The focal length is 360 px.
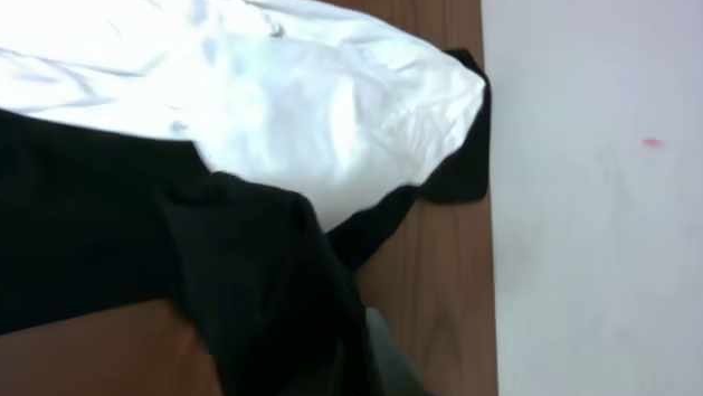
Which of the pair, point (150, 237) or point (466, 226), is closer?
point (150, 237)

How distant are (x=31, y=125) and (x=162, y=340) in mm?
146

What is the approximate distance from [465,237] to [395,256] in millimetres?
110

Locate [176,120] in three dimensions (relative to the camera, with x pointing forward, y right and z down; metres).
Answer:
(0.229, -0.111, -0.049)

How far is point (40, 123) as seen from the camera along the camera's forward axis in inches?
7.76

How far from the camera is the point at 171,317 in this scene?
9.40 inches

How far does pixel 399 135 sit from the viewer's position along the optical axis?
33.4 cm

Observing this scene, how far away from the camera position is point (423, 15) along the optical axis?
0.407 meters

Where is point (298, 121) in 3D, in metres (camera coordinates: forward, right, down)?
(0.274, -0.039, -0.058)

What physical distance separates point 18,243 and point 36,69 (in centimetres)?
9.3

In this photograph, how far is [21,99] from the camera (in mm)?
193

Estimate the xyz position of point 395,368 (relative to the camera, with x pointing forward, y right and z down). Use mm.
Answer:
(62, 7, 29)

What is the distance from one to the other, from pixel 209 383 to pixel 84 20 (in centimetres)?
23.9

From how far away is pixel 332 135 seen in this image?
0.950ft

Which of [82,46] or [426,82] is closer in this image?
[82,46]

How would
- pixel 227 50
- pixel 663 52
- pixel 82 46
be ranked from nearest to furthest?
pixel 82 46 → pixel 227 50 → pixel 663 52

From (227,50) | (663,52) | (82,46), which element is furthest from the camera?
(663,52)

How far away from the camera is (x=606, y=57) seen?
35.8cm

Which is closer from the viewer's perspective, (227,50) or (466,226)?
(227,50)

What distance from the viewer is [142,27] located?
0.222 metres

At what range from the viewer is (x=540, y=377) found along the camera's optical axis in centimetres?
39.1

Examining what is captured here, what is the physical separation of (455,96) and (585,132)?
137 mm

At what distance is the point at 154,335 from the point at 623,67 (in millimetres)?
458
